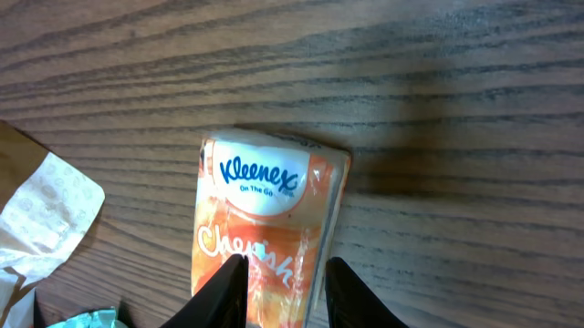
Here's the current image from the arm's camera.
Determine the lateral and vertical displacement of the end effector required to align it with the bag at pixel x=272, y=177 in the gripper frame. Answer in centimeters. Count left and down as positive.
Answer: (0.6, -2.6)
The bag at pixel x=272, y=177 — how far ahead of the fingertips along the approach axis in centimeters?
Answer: 1.5
